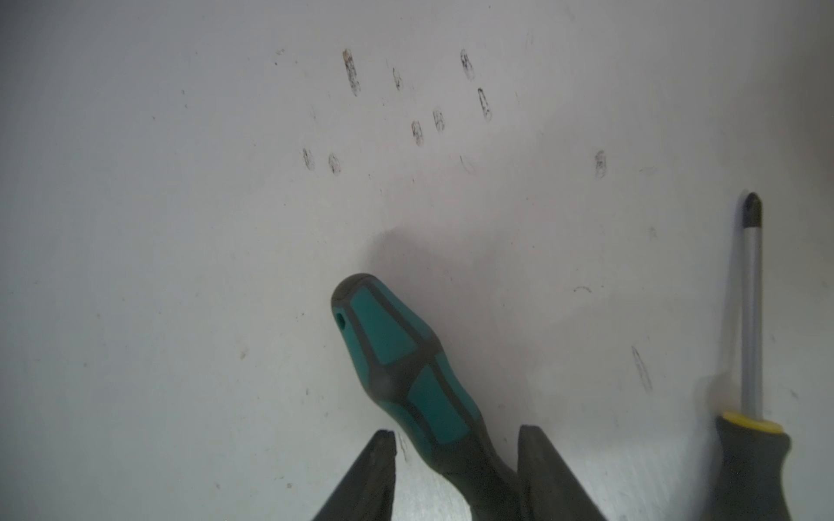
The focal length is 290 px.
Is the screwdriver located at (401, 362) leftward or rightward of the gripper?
Left!
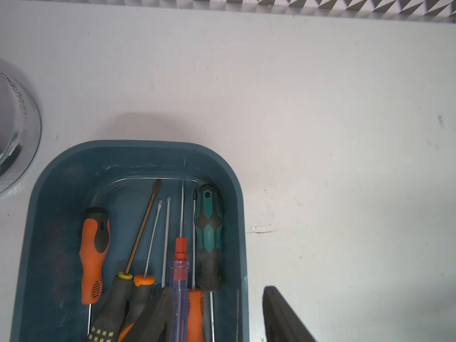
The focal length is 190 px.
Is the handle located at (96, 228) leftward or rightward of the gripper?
Left!
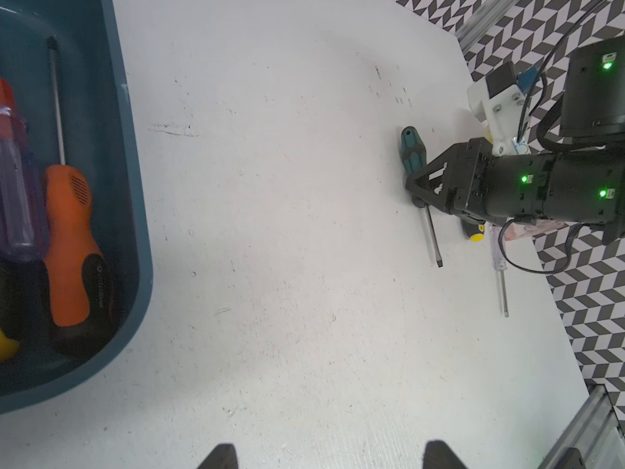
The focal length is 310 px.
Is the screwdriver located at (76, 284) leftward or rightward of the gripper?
Left!
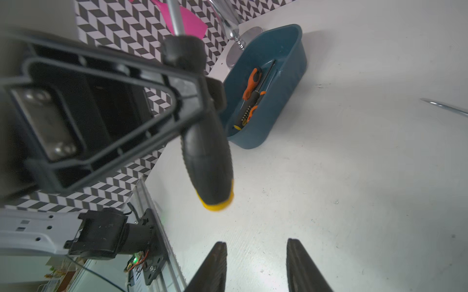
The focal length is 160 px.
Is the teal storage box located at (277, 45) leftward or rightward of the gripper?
Right!
